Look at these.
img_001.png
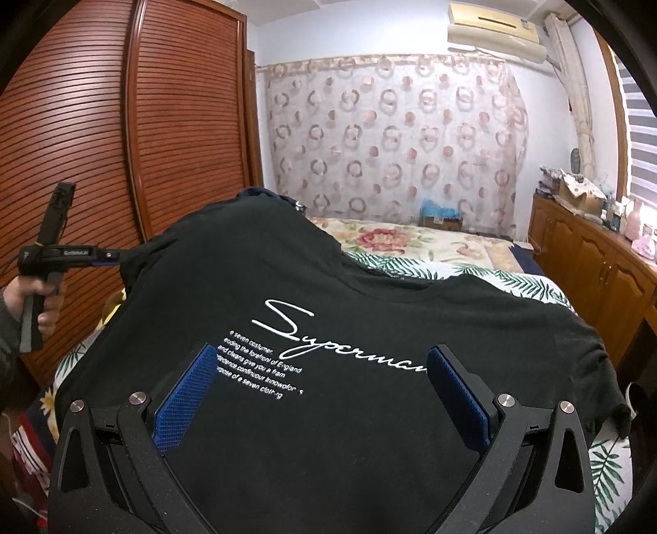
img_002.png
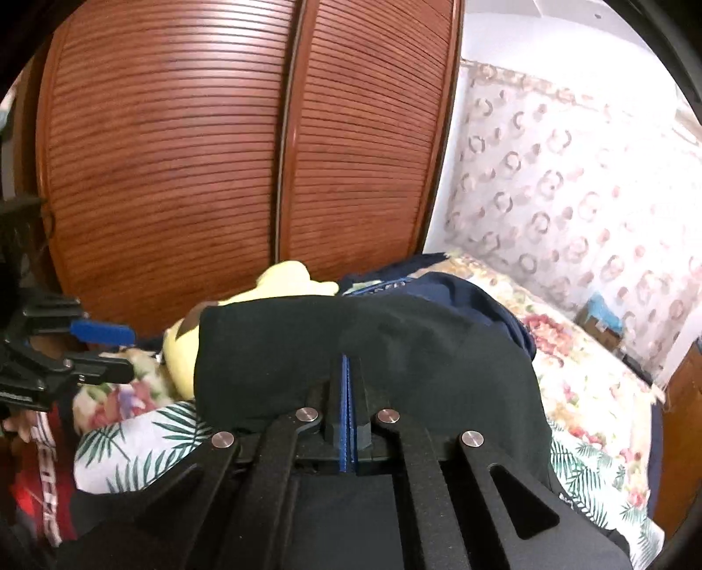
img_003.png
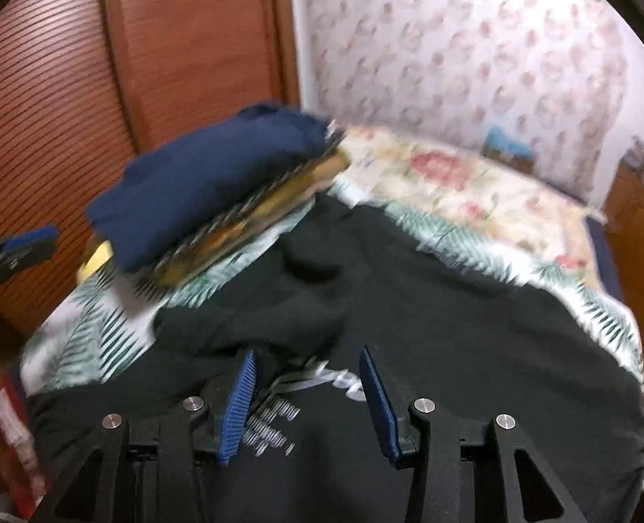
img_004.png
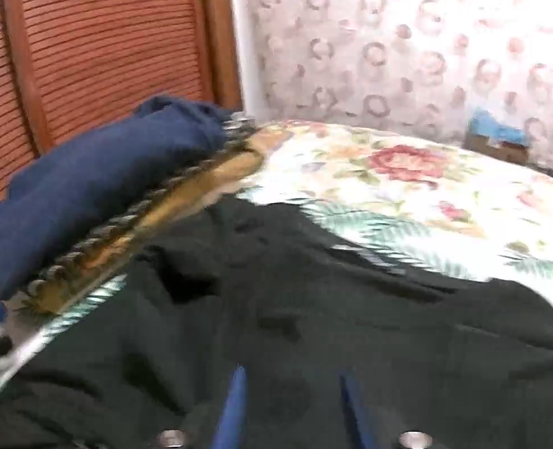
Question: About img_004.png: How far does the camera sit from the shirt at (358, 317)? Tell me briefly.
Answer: Close to 215 mm.

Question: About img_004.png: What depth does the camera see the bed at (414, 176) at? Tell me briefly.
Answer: 1014 mm, roughly.

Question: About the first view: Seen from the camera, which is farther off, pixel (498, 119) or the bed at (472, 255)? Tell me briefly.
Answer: That would be pixel (498, 119).

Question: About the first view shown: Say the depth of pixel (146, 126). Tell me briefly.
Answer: Roughly 648 mm from the viewpoint.

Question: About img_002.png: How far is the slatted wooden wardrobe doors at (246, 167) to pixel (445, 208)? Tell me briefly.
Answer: Somewhere around 1853 mm.

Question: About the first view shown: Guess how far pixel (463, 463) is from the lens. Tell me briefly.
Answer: Pixel (463, 463) sits about 118 mm away.

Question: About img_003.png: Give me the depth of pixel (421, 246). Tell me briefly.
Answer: I'd say 298 mm.

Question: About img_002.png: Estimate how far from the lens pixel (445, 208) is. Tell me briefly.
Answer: Maybe 2073 mm.

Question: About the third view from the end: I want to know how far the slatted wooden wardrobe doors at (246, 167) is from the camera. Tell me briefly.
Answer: 614 mm, roughly.

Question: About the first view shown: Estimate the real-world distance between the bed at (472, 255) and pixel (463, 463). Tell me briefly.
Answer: Roughly 1142 mm.

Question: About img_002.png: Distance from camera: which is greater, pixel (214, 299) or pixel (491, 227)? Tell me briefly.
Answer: Pixel (491, 227) is more distant.

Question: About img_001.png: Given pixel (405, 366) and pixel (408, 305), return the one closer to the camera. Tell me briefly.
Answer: Pixel (405, 366), I think.

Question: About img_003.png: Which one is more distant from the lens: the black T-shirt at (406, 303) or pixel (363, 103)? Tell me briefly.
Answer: Pixel (363, 103) is more distant.

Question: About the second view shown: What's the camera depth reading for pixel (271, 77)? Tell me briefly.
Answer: I'd estimate 508 mm.

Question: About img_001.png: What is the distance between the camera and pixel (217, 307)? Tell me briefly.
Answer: Looks like 263 mm.

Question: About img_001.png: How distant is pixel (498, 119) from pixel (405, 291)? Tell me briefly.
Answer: I'd say 2054 mm.

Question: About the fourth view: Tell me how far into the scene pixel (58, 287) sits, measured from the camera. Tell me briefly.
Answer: I'd estimate 249 mm.

